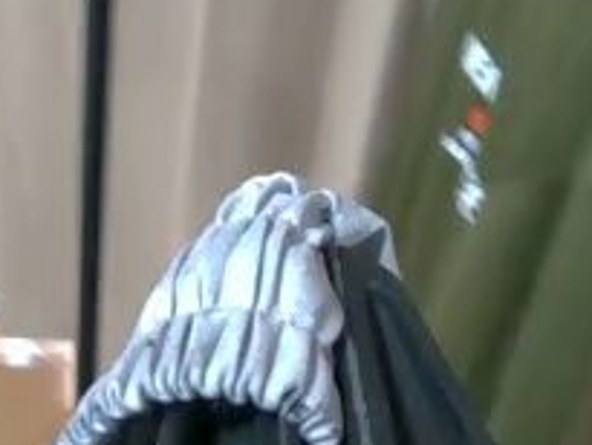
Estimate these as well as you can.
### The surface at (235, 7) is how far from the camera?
783 millimeters

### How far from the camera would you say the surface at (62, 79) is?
1013 millimeters

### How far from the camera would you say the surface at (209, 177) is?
882 millimeters

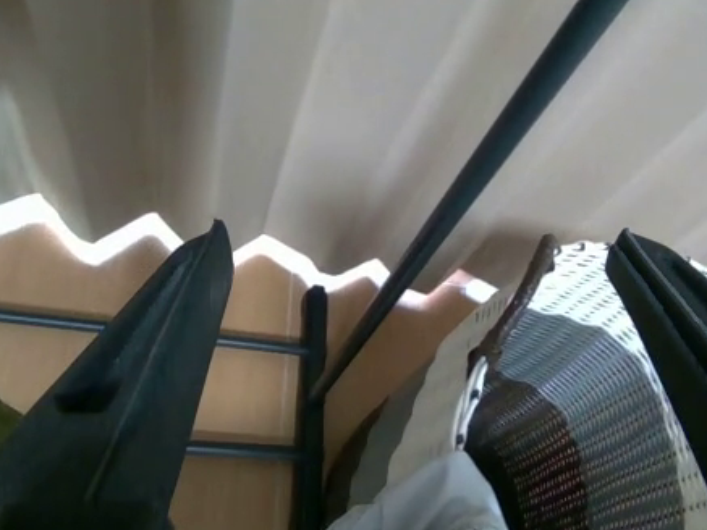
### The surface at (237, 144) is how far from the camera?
727 millimeters

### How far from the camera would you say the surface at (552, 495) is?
740 millimeters

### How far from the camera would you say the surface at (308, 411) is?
788 millimeters

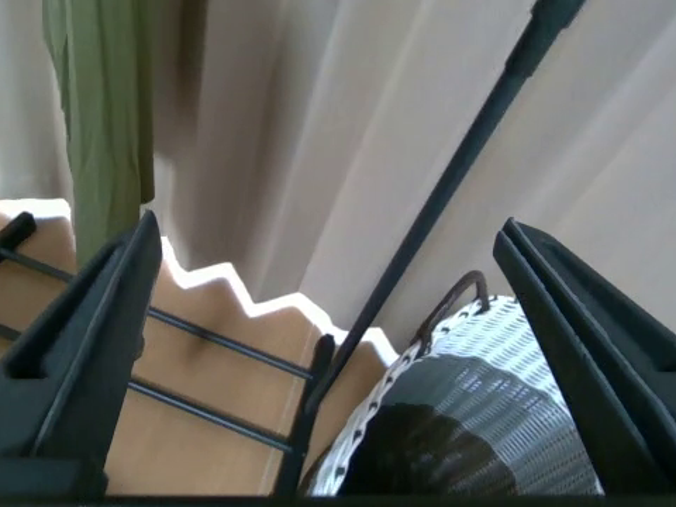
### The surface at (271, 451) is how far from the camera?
808 millimeters

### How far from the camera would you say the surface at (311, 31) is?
668 millimeters

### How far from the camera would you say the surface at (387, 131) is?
770 millimeters

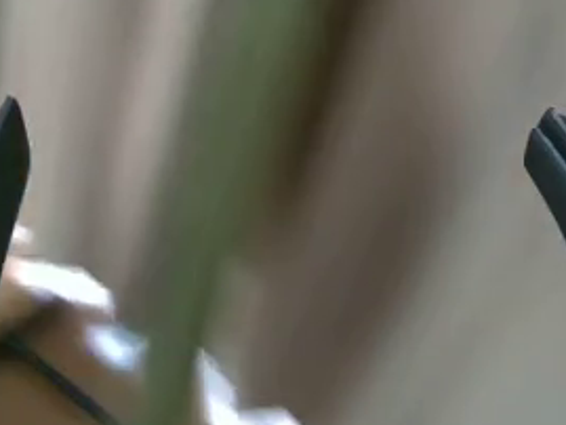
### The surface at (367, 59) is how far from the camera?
730 millimeters

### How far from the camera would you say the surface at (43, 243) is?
1137 millimeters

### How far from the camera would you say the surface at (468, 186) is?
761 millimeters

